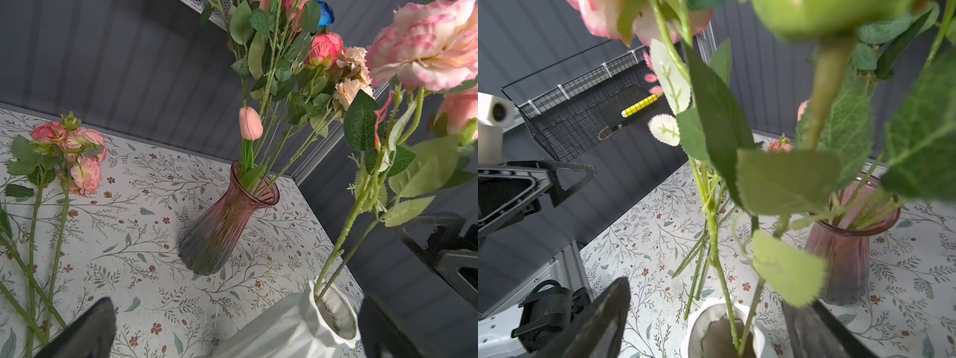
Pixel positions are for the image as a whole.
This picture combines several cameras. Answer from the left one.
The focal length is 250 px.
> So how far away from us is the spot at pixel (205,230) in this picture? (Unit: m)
approx. 0.461 metres
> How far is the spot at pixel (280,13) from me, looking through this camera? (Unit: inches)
approx. 13.4 inches
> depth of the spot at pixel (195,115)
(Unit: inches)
approx. 28.3 inches
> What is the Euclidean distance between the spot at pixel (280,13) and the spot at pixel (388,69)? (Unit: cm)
approx. 22.3 centimetres
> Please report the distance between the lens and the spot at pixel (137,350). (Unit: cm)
approx. 36.2 centimetres
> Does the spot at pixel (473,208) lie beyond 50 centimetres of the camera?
yep
